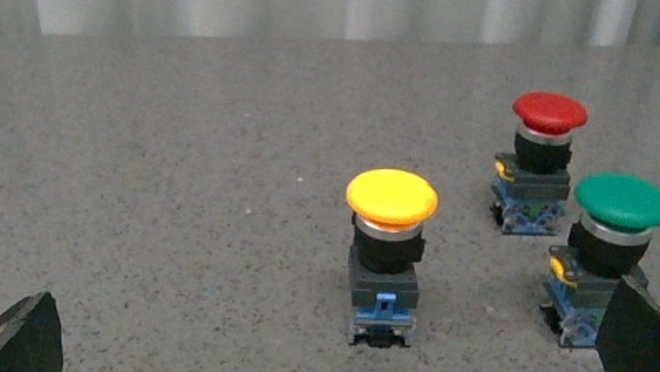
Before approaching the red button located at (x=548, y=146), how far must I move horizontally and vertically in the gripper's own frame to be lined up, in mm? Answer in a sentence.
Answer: You'd move 145mm right and 100mm down.
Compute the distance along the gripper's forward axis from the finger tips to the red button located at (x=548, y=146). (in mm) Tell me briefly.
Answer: 234mm along the approach axis.
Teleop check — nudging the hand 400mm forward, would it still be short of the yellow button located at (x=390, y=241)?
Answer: no
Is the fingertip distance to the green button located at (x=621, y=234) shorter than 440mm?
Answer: yes
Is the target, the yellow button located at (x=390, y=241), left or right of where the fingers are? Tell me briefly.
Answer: Going by the photo, right.
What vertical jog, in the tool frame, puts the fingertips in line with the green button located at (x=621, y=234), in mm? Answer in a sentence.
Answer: The gripper should go 94mm down.
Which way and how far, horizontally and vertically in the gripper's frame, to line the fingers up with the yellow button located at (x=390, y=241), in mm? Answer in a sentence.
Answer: Go 45mm right and 98mm down.
